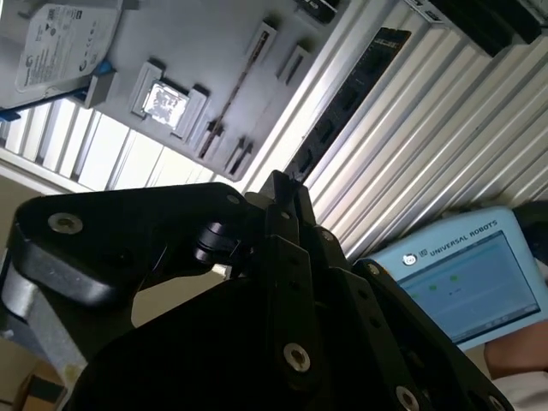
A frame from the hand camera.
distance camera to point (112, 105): 341 millimeters.
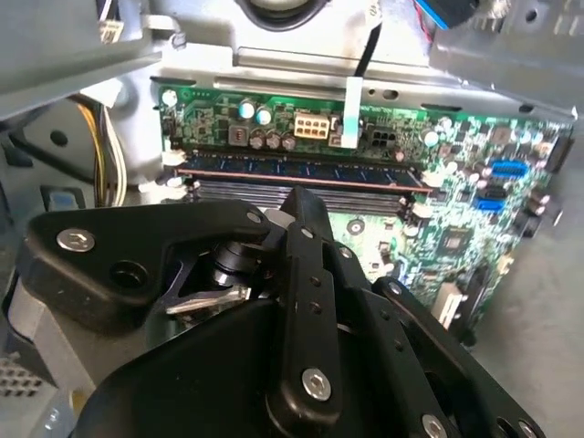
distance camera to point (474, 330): 298 millimeters.
